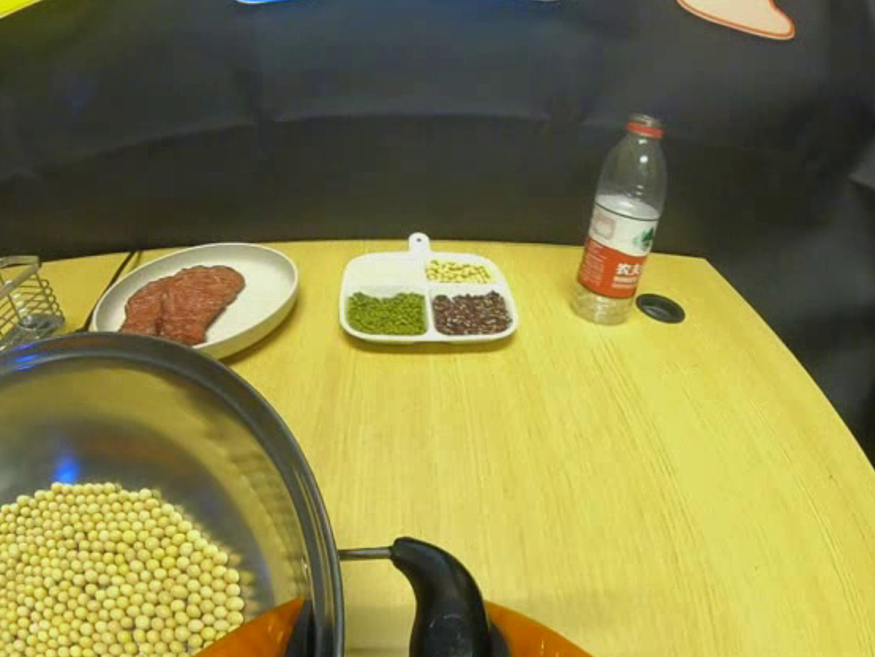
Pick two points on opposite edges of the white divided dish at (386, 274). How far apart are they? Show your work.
Real size: about 15.9 cm
Edge pixels: (341, 288), (509, 288)
Size in pixels = 509 - 341 = 168 px
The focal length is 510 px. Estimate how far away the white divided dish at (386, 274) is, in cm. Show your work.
Depth = focal length * real size / size in pixels = 510 * 15.9 / 168 = 48.3 cm
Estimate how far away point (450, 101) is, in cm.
43.7
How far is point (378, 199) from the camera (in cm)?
52.6
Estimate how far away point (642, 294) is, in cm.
48.0
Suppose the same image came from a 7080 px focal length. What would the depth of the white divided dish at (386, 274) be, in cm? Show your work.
Depth = focal length * real size / size in pixels = 7080 * 15.9 / 168 = 670.1 cm
